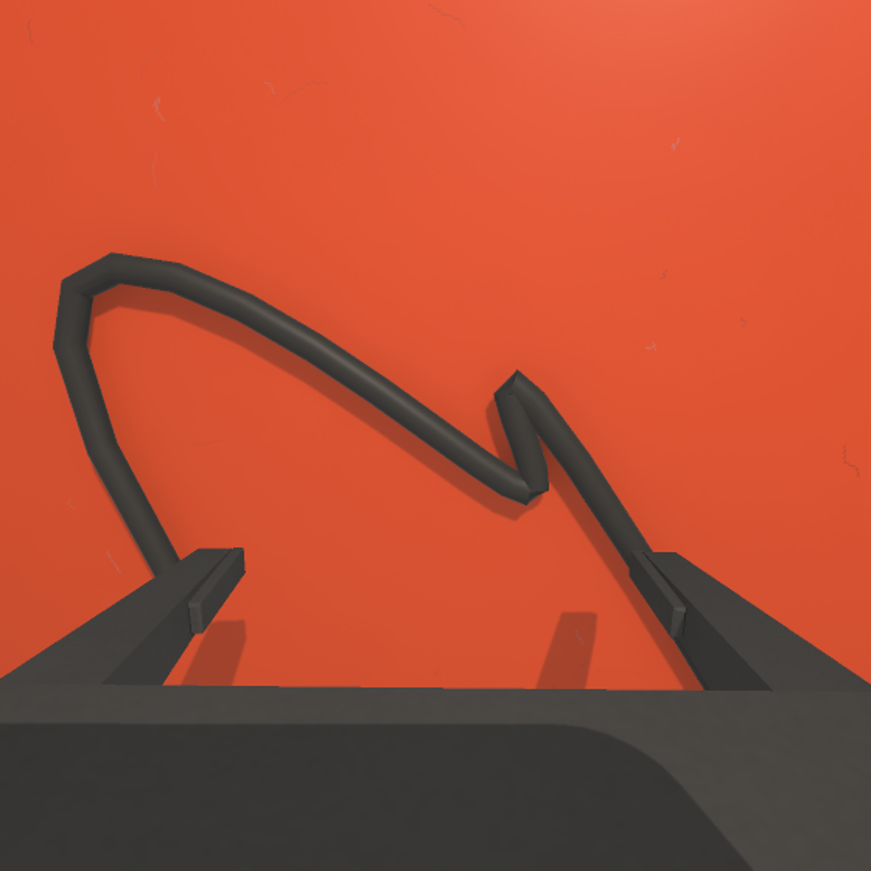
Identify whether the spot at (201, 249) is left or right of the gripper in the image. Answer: Left
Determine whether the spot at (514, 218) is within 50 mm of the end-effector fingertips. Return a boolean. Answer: False
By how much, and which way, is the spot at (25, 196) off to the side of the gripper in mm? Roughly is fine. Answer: Left by 91 mm
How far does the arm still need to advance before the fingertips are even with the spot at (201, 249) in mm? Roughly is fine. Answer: 30 mm
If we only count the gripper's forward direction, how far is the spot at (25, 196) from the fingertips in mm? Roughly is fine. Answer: 33 mm
